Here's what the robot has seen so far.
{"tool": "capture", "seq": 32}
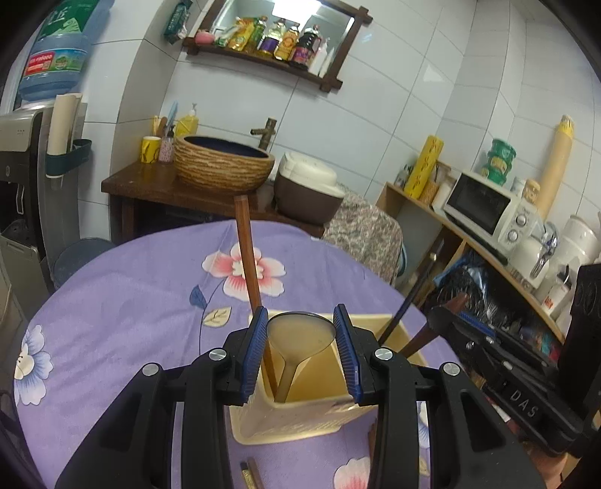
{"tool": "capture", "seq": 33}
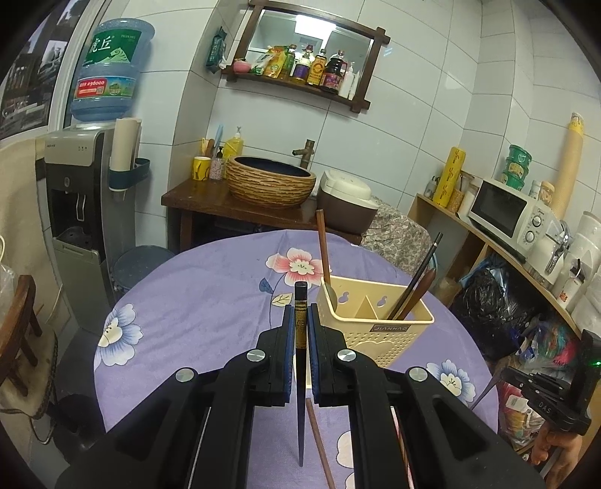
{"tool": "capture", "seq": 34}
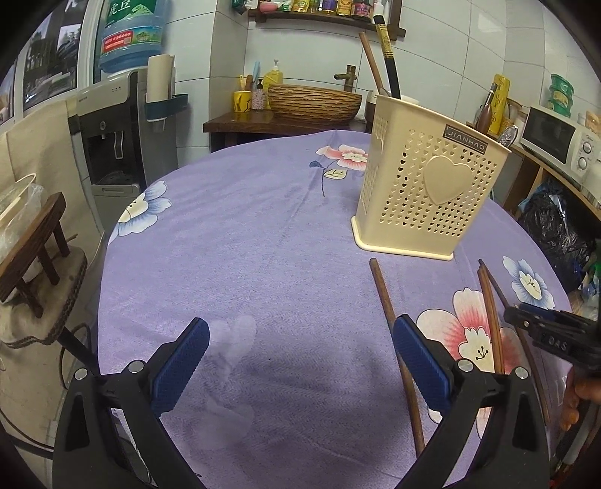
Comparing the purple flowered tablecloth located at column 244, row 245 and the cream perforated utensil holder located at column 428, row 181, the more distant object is the purple flowered tablecloth.
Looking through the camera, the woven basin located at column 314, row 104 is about 0.679 m away.
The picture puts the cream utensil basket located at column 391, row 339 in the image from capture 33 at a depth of 0.245 m.
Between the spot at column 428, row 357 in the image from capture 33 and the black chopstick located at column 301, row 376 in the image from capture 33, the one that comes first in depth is the black chopstick located at column 301, row 376 in the image from capture 33.
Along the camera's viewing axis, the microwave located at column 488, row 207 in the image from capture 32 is 0.722 m out.
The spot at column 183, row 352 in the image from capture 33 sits 0.275 m from the camera.
